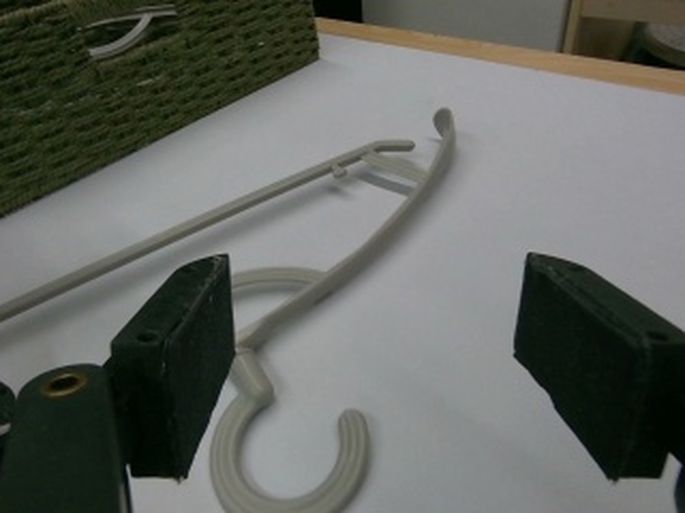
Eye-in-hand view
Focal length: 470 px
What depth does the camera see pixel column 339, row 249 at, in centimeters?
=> 27.5cm.
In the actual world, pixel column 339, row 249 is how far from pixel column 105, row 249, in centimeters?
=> 15.8cm.
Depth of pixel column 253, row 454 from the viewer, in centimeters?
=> 18.9cm.
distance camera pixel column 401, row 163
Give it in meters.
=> 0.330m.
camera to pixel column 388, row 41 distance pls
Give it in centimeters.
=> 54.2cm.
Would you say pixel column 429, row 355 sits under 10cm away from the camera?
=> No.
